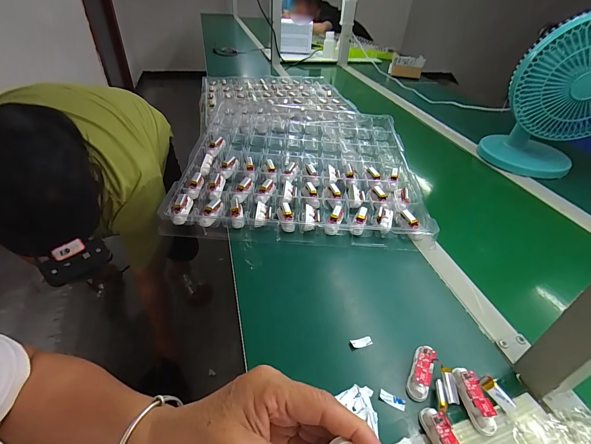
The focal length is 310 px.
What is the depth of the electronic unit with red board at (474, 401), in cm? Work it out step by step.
Edge pixels: (458, 367), (492, 435)
Real span: about 7.9 cm
Span in the image = sqrt((492 - 458)^2 + (435 - 367)^2) = 76 px
Depth = focal length * real span / span in the image = 310 * 7.9 / 76 = 32.2 cm
